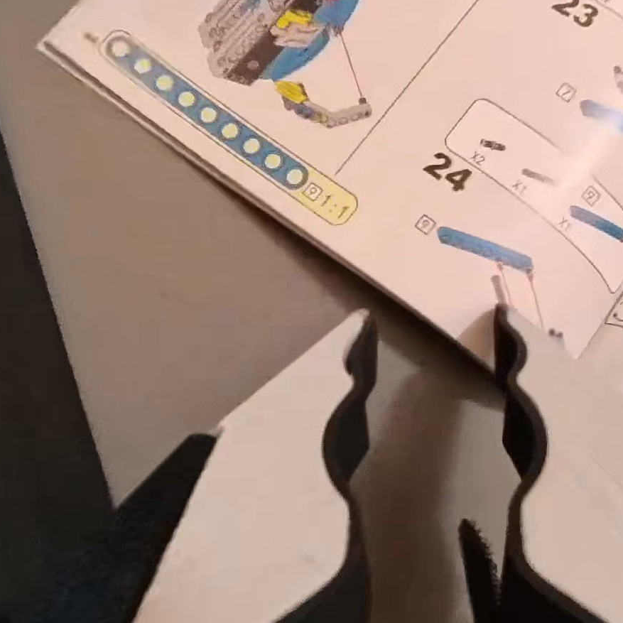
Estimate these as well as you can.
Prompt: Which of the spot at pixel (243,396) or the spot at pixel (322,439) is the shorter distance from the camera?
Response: spot at pixel (322,439)

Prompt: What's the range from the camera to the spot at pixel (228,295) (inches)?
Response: 7.0

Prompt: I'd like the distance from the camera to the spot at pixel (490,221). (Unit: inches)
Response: 6.6

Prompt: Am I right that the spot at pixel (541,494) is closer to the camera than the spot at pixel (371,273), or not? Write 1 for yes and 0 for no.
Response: 1

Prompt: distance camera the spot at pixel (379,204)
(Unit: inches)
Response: 6.9

